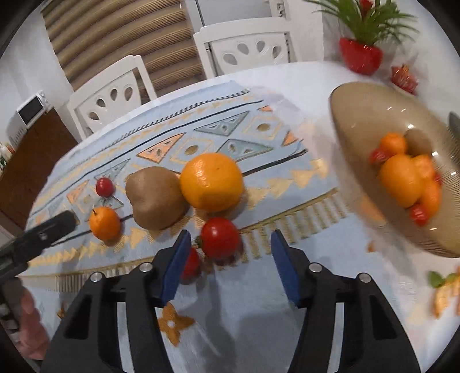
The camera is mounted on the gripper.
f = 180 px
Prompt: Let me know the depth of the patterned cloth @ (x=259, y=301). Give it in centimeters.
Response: 11.6 cm

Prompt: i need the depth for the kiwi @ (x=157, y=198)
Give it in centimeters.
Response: 14.4 cm

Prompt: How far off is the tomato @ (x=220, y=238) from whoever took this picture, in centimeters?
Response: 12.5 cm

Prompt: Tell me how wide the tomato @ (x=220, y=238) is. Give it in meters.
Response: 0.030 m

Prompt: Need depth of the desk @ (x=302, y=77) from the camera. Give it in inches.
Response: 13.9 in

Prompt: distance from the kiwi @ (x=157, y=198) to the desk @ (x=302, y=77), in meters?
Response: 0.431 m

